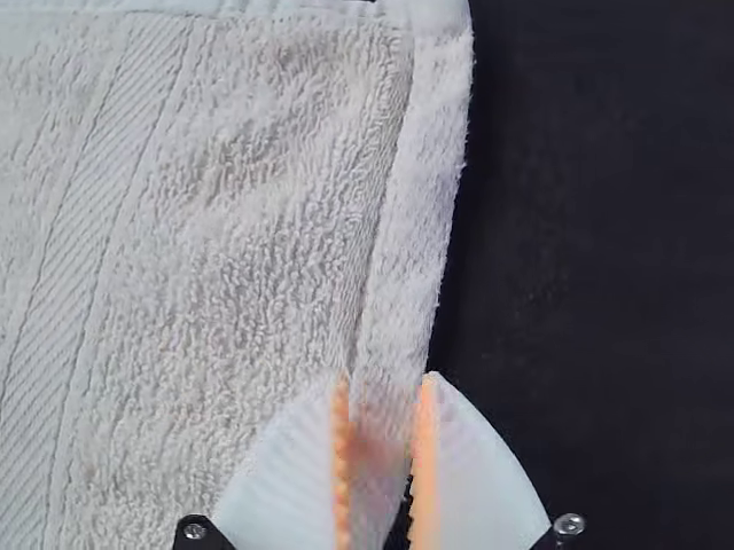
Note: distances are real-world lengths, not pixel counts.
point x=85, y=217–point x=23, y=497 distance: 0.072 m.
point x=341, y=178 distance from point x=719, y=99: 0.101 m.
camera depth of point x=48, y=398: 0.128 m.
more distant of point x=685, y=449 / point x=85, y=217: Point x=85, y=217.
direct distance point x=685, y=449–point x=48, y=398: 0.143 m.
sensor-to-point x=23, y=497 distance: 0.121 m.
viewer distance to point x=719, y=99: 0.135 m.
